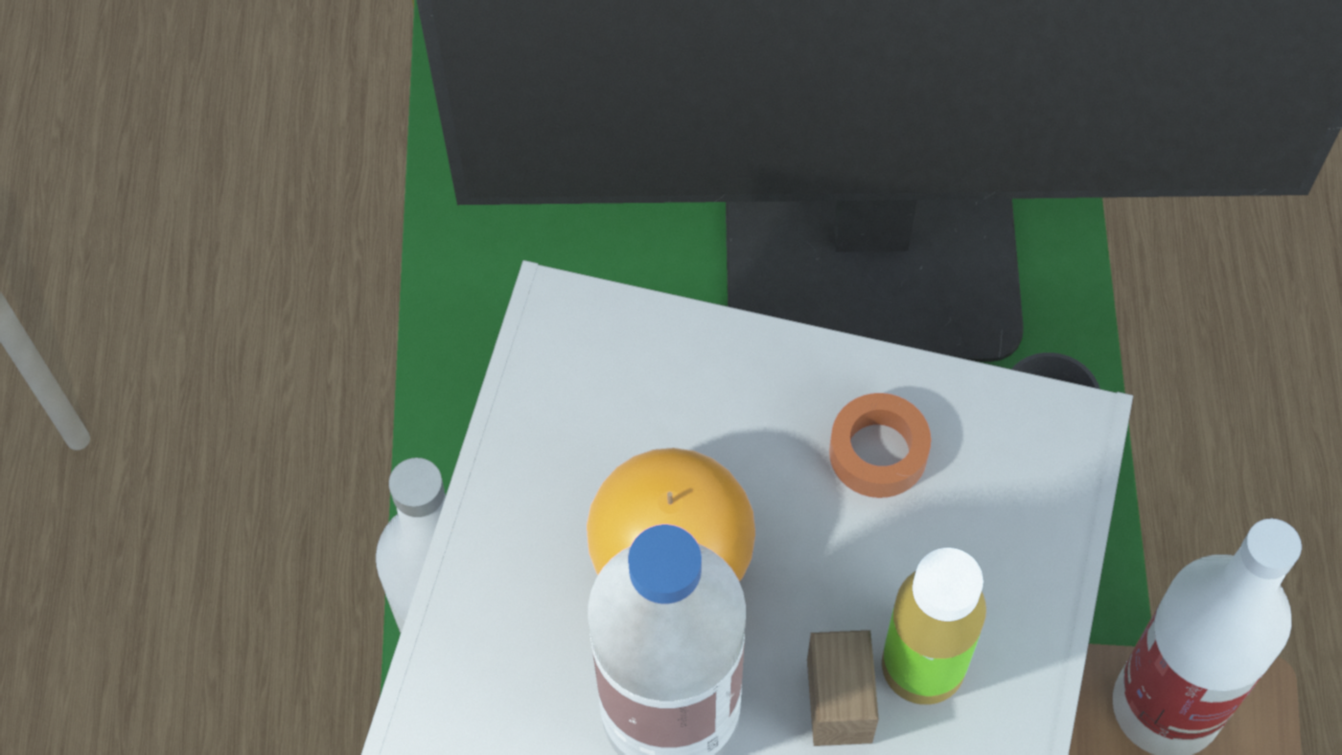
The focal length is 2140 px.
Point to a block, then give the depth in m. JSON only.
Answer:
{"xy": [842, 688], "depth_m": 1.014}

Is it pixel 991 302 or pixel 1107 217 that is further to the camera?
pixel 1107 217

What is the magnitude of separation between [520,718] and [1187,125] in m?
0.67

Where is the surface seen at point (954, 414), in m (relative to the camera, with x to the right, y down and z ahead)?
(0.149, 0.019, 1.124)

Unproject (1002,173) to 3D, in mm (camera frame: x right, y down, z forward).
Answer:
(233, -143, 1501)

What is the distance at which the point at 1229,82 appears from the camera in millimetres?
1400

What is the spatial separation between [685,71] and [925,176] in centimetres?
21.5

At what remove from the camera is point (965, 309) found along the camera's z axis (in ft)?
5.24

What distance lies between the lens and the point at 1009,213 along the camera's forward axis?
64.33 inches

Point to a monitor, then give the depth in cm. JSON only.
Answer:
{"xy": [882, 129], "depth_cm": 144.8}

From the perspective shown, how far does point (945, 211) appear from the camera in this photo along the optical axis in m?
1.64

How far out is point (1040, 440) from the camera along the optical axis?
111.7cm

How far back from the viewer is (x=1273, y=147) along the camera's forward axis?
1.47 metres

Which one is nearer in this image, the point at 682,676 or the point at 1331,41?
the point at 682,676

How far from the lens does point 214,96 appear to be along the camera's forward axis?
2.76m

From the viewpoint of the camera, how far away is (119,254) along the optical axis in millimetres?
2663

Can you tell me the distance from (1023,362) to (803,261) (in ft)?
0.72

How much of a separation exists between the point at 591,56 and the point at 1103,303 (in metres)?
0.47

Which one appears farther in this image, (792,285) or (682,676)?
(792,285)
